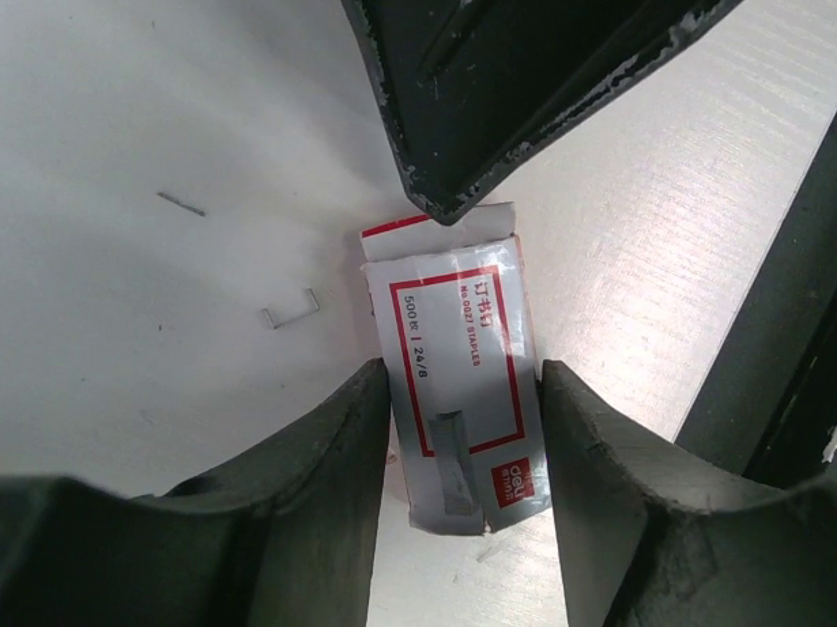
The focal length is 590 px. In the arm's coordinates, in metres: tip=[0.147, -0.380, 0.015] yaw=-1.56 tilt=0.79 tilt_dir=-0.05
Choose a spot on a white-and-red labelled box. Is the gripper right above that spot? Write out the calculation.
White-and-red labelled box: pixel (442, 272)
Going straight down, the gripper lands at: (465, 373)
Offset right in the image ≈ -0.006 m
Offset up in the image ≈ 0.026 m
Image right, in the arm's axes = (cos(yaw), sin(yaw)) = (cos(-1.56), sin(-1.56)) = (0.011, -1.000)
Image up, in the arm's axes = (-sin(yaw), cos(yaw)) = (1.000, 0.011)
Move = offset right × image right + offset up × image up = -0.006 × (0.011, -1.000) + 0.026 × (1.000, 0.011) = (0.026, 0.006) m
Goal = tip + move = (0.147, -0.380) + (0.026, 0.006) = (0.173, -0.374) m
Distance to move = √(0.026² + 0.006²) = 0.027 m
Lined up (within 0.02 m)? 0.027 ≥ 0.02, so no
